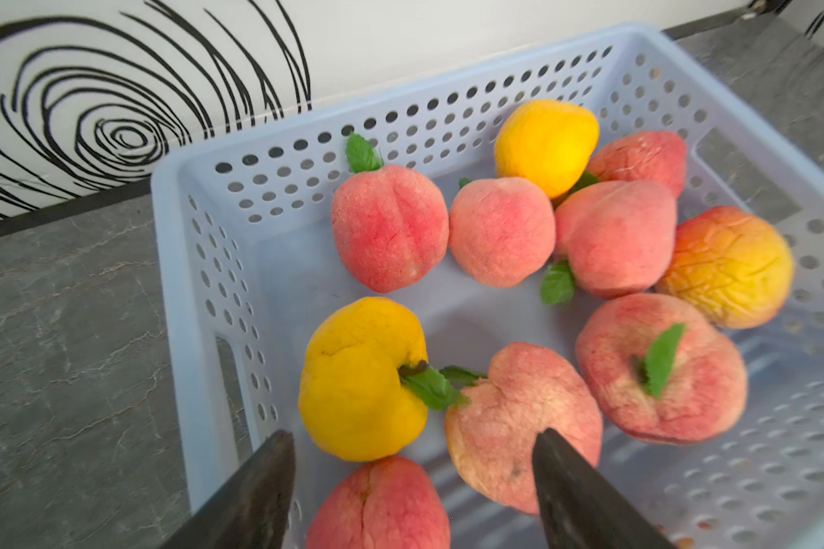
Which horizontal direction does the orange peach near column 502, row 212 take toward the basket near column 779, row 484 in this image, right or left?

right

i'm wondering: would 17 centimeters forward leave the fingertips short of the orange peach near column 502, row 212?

no

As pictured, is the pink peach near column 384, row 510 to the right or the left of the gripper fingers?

left

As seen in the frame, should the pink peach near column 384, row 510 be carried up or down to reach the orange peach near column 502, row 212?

up

